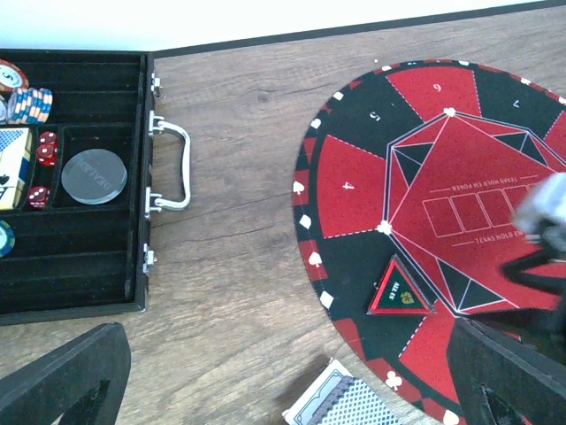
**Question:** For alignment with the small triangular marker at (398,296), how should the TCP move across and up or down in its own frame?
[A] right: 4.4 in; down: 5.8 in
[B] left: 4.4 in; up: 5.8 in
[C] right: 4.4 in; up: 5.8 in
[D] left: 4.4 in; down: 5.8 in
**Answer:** A

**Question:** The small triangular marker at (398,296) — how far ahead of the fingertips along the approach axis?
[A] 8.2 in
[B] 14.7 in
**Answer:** A

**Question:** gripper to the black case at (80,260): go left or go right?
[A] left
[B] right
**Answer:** A

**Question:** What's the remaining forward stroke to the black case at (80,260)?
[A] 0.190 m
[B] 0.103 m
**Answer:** A

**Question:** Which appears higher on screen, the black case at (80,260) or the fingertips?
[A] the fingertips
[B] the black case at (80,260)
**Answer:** B

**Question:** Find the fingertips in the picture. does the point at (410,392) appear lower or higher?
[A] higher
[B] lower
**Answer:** B

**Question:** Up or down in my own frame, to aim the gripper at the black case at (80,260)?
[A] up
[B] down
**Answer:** B

